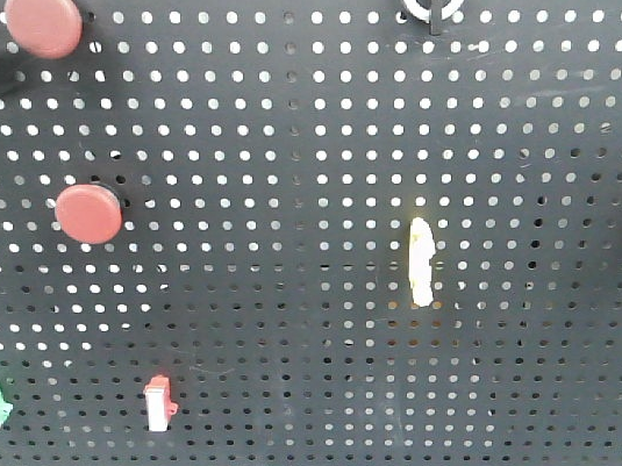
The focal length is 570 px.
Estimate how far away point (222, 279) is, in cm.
39.4
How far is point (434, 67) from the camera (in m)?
0.33
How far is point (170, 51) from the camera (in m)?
0.33
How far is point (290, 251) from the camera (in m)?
0.39
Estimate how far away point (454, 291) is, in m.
0.40
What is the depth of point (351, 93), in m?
0.34
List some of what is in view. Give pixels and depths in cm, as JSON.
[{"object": "black perforated pegboard", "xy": [270, 157], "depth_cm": 35.7}]
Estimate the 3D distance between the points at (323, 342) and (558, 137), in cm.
21.2
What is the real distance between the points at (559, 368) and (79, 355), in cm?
35.8
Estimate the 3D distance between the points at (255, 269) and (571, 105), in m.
0.23
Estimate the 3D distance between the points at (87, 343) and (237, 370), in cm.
11.0
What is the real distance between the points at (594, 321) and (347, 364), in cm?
18.3
